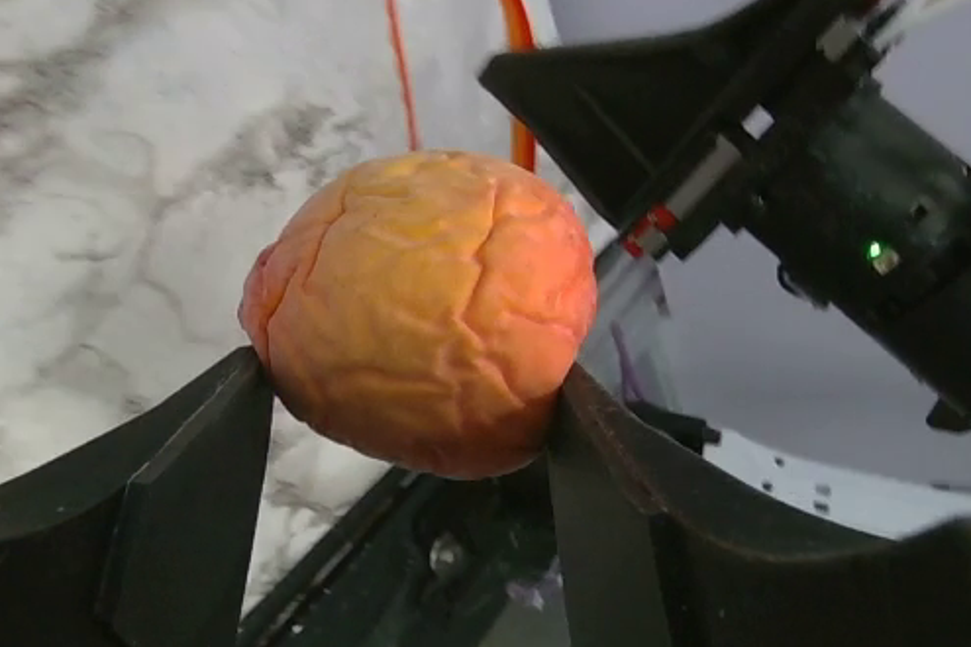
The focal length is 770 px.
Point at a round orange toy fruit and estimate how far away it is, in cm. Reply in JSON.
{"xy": [422, 300], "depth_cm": 12.2}
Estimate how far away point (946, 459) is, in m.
0.692
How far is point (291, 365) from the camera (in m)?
0.128
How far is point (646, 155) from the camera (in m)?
0.258
